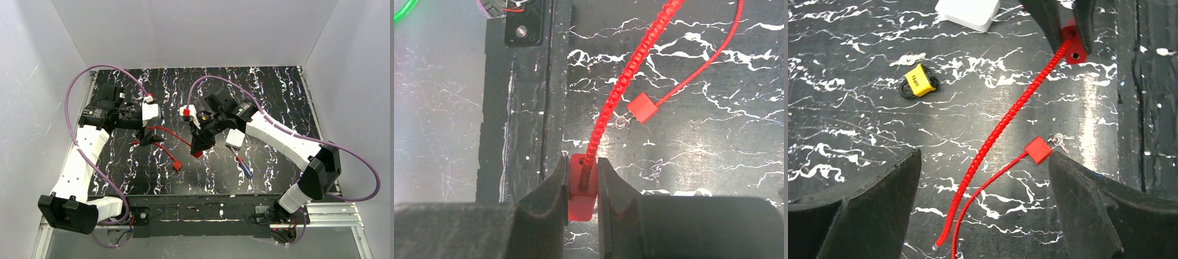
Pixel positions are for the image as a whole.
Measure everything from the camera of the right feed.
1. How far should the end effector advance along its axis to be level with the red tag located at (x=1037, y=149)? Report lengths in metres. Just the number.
0.128
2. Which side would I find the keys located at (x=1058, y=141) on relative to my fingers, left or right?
right
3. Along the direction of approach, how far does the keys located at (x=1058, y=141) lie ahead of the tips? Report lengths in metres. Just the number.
0.146
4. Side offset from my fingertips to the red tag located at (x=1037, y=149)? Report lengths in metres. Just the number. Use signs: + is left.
-0.079
